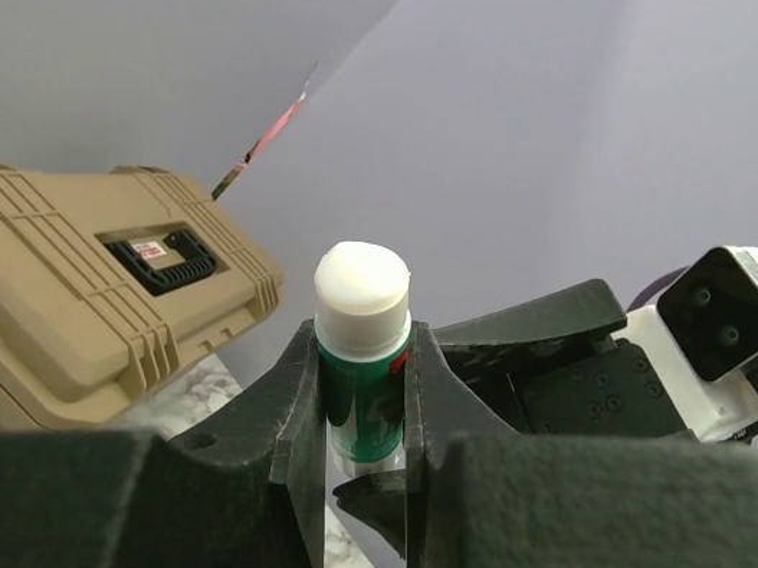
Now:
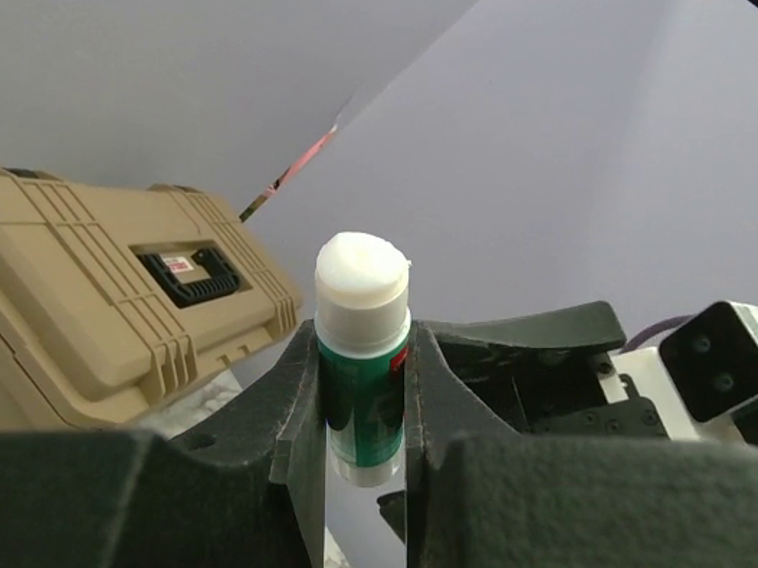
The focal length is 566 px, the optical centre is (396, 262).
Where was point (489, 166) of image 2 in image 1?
[466, 126]
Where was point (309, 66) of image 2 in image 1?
[272, 31]
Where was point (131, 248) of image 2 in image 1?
[97, 236]
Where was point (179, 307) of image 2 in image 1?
[153, 295]
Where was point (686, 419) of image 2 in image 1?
[693, 379]
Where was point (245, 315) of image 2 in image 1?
[224, 298]
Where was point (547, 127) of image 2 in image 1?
[522, 82]
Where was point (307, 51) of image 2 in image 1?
[268, 14]
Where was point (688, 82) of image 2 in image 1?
[664, 27]
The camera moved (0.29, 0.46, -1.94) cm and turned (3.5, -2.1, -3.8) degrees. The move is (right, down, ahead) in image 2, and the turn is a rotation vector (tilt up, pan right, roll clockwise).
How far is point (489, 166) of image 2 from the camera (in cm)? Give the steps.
Same point in image 1: (466, 126)
Lens distortion: small
Without the rotation = (466, 126) rotated by (-3.5, 2.1, 3.8) degrees = (494, 167)
Disparity in x = 494 - 489 = 5 px, too small to triangulate
Depth by eye ~ 86.2 cm
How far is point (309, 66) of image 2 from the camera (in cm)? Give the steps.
Same point in image 1: (272, 31)
Lens distortion: small
Without the rotation = (272, 31) rotated by (-3.5, 2.1, 3.8) degrees = (310, 65)
Disparity in x = 310 - 309 = 1 px, too small to triangulate
Depth by eye ~ 81.6 cm
